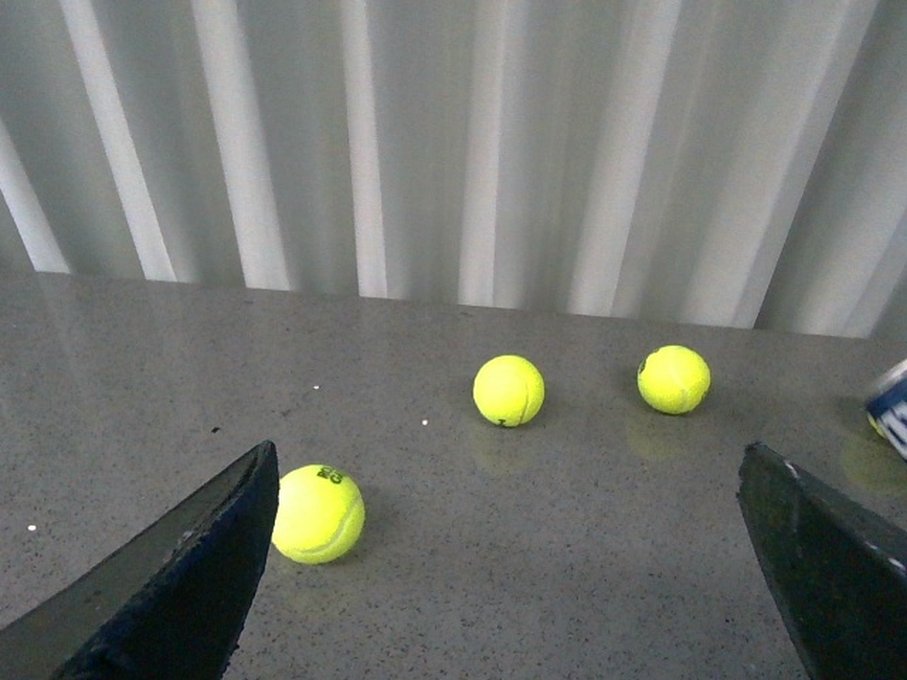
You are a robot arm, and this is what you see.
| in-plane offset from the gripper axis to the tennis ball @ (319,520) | Left by 10 cm; down by 22 cm. |
